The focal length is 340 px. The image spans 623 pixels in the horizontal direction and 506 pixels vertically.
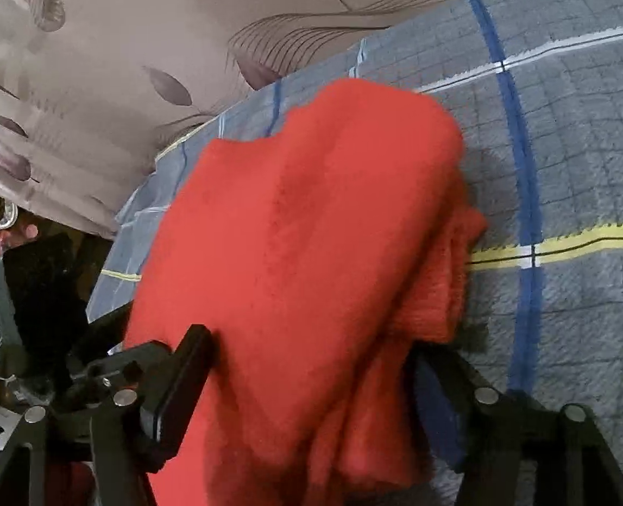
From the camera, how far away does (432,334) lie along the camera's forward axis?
0.10 meters

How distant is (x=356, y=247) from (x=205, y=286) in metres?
0.07

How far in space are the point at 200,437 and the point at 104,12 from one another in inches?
16.29

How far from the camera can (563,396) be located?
7.3 cm

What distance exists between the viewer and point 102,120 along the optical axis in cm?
46.4

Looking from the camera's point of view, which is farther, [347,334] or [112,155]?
[112,155]

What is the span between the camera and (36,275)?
176 millimetres

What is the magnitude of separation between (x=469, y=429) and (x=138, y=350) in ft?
0.48

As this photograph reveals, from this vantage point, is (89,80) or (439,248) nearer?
(439,248)

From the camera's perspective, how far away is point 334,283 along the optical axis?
99 millimetres

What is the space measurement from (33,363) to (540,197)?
28.5cm

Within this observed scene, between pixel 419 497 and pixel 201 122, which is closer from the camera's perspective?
pixel 419 497

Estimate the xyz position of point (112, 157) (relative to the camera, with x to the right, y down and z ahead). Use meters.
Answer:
(-0.403, -0.191, 0.574)

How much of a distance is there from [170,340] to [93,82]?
17.64 inches

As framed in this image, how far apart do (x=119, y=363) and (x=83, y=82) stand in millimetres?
458

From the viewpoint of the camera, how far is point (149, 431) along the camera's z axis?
0.219 ft

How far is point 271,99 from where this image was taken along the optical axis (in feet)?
1.02

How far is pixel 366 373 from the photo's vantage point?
0.10 meters

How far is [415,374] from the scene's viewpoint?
98mm

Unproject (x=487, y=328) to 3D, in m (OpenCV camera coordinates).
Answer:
(0.061, 0.026, 0.102)

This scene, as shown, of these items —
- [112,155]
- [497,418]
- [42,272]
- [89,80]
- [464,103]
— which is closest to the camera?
[497,418]

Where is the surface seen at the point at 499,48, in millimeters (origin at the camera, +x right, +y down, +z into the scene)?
(105, -112, 138)

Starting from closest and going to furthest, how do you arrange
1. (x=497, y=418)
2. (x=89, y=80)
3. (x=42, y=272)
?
1. (x=497, y=418)
2. (x=42, y=272)
3. (x=89, y=80)
